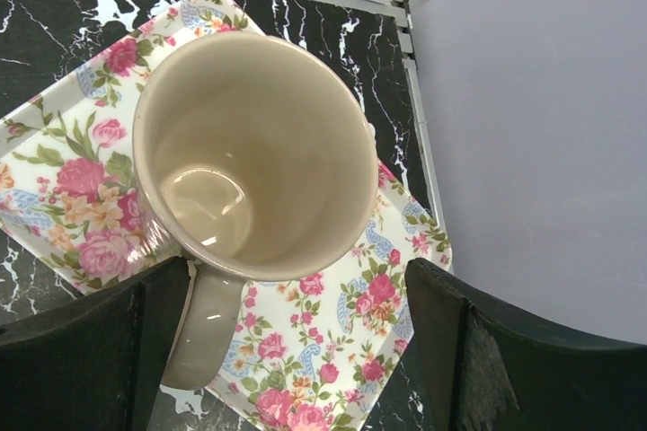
Does the right half of the photo contain less or more of the flowery tray @ column 43, row 175 than the left half?
Less.

Of the two upright gridlines in a rule-of-thirds overlay, which one, left or right, is closer to the flowery tray @ column 43, row 175?
Left.

